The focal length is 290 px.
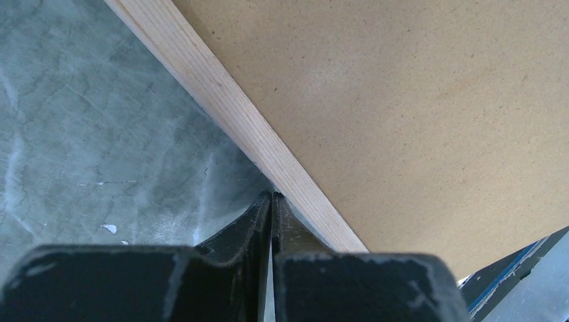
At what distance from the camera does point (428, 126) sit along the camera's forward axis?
0.567ft

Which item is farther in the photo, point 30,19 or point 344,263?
point 30,19

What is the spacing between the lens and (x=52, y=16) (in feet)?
0.298

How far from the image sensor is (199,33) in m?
0.108

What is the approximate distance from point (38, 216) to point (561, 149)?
31.5 centimetres

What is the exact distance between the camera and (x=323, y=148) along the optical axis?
0.153 meters

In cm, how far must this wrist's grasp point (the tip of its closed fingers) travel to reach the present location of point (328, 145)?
4.0

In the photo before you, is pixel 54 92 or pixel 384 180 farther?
pixel 384 180

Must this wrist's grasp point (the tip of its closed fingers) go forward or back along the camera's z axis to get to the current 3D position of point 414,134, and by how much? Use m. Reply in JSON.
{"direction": "forward", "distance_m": 0.024}

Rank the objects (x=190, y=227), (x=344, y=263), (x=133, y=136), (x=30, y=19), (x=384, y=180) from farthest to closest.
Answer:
(x=384, y=180)
(x=190, y=227)
(x=133, y=136)
(x=30, y=19)
(x=344, y=263)

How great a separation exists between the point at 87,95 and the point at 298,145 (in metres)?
0.090

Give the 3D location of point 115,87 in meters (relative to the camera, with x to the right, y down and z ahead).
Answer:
(-0.062, -0.028, 0.106)

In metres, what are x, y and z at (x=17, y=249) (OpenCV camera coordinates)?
(-0.106, 0.034, 0.114)

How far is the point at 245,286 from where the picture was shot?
0.200 ft

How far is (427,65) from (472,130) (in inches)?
2.32

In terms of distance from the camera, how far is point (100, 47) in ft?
0.325

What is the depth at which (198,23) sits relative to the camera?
0.107m

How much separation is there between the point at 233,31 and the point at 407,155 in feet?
0.416

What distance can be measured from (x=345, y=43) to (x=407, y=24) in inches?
1.45

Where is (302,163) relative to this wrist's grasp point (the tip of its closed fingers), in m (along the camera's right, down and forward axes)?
(0.016, -0.017, 0.003)

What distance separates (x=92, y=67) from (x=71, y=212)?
0.059 metres

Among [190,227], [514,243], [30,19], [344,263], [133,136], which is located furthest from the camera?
[514,243]

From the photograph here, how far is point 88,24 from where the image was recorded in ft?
0.312

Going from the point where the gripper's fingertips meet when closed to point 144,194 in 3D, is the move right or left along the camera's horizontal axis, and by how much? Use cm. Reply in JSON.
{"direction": "left", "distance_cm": 5.5}

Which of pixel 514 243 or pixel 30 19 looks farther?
pixel 514 243

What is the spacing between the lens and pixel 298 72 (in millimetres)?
132

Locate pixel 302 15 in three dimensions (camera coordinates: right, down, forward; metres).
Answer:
(0.008, -0.062, 0.120)
